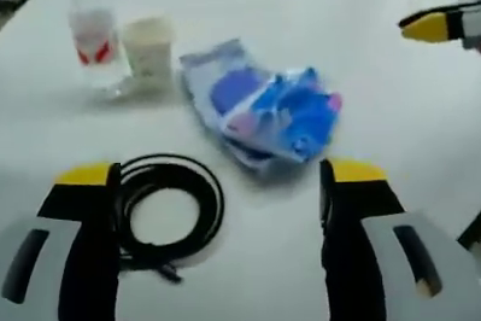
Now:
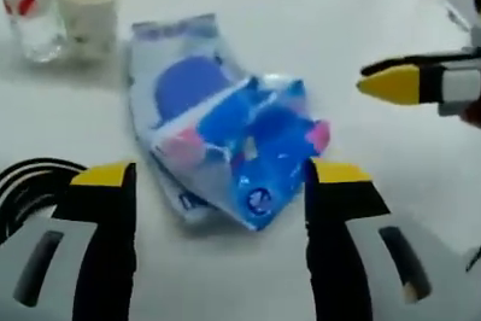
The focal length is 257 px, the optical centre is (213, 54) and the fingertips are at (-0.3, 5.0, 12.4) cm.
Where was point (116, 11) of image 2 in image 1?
[170, 48]
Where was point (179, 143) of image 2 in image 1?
[241, 120]
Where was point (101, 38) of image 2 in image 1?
[163, 70]
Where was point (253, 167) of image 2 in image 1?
[292, 127]
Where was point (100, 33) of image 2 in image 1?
[162, 66]
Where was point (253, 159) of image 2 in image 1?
[291, 122]
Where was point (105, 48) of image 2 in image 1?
[166, 77]
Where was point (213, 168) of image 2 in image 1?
[267, 131]
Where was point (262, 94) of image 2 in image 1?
[286, 83]
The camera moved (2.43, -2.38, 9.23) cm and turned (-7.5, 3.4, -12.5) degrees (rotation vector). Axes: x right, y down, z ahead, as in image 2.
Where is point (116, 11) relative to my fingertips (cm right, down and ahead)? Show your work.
Same point in image 1: (170, 48)
Lens distortion: too large to triangulate
Estimated depth ≈ 22.5 cm
Right of the camera ≈ -9.0 cm
Down from the camera ≈ -4.0 cm
Offset = (right, down, depth) - fingertips = (-9.0, -4.0, 22.5) - (-0.3, 5.0, 12.4) = (-8.7, -9.0, 10.1) cm
Would the fingertips close on that exact spot? no
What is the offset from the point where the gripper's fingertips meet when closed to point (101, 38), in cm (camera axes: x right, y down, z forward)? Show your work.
Same point in image 1: (163, 70)
Lens distortion: too large to triangulate
Estimated depth ≈ 22.8 cm
Right of the camera ≈ -10.6 cm
Down from the camera ≈ -1.6 cm
Offset = (right, down, depth) - fingertips = (-10.6, -1.6, 22.8) - (-0.3, 5.0, 12.4) = (-10.3, -6.6, 10.4) cm
Would the fingertips close on that exact spot? no
